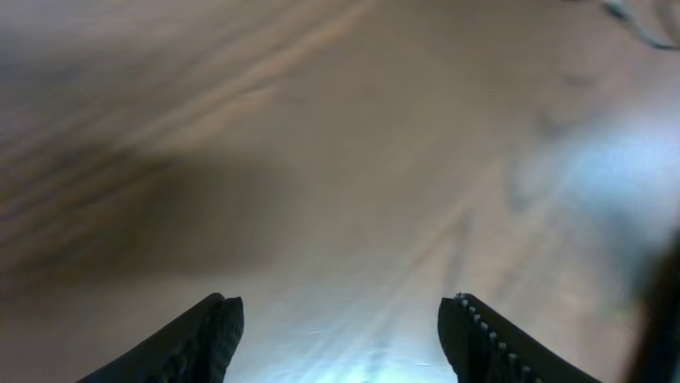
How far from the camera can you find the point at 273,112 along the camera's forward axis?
26.0 centimetres

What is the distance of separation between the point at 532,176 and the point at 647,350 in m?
0.182

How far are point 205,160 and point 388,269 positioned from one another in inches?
5.93

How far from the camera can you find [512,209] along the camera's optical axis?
0.301 m

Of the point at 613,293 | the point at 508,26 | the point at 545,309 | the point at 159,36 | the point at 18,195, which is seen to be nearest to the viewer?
the point at 18,195

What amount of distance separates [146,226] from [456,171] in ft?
0.777

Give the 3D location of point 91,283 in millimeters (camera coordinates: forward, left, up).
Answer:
(199, 146, -53)

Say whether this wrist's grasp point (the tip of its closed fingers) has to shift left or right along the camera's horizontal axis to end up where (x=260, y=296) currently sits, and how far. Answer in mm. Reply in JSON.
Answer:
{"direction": "left", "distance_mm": 52}

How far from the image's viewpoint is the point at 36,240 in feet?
0.645

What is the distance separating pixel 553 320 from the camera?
0.928 ft

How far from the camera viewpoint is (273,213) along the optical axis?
0.788 feet

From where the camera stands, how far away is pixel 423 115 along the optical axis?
30.0 centimetres

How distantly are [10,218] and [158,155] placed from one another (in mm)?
85

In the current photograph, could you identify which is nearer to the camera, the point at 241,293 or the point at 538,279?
the point at 241,293

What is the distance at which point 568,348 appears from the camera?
28.0cm

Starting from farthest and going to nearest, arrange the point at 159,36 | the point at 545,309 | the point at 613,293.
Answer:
the point at 613,293 > the point at 545,309 > the point at 159,36

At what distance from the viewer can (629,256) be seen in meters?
0.326

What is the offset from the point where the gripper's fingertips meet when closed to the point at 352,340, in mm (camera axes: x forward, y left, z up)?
(137, -7, -67)

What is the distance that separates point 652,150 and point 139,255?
1.650ft

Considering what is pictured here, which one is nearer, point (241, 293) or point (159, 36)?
point (241, 293)

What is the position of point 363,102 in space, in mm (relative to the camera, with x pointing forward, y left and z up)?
(286, -17, 74)

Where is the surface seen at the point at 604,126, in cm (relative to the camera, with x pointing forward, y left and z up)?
(36.5, -27.9, 7.0)

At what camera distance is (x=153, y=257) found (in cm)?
21.2

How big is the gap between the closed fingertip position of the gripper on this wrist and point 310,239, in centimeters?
14.9

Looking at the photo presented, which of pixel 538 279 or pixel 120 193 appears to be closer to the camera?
pixel 120 193

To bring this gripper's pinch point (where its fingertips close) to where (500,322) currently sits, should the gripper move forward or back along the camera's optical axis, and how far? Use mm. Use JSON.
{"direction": "back", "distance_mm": 20}

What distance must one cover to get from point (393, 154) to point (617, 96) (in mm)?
298
